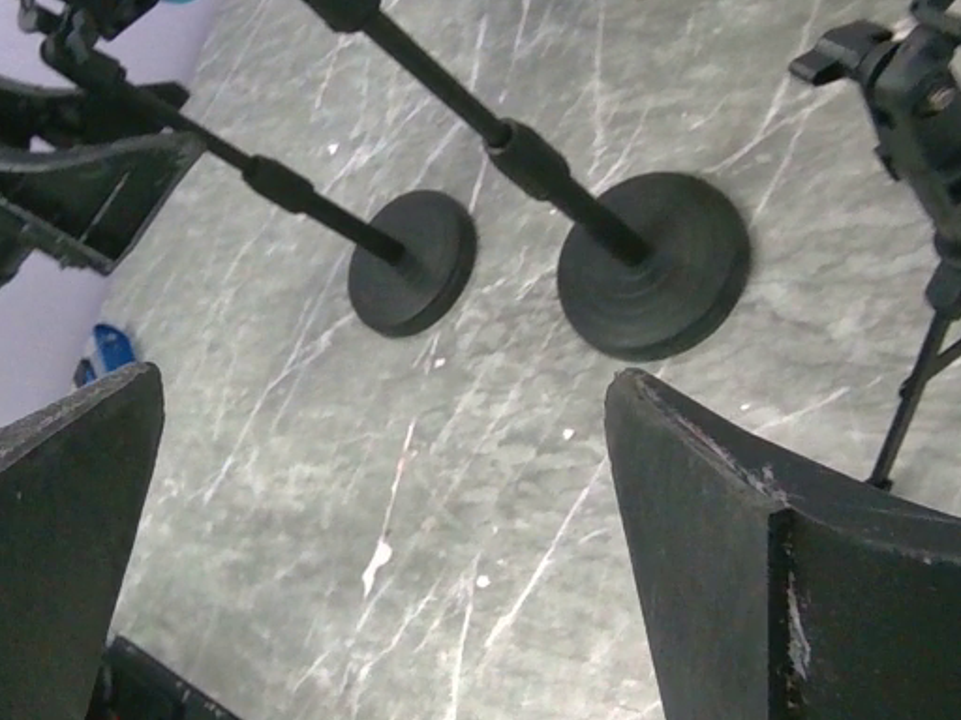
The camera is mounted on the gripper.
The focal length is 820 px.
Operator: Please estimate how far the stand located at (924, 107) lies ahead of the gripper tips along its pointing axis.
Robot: Approx. 8.1 cm.
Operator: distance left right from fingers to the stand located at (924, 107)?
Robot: About 13.2 cm right, I think.
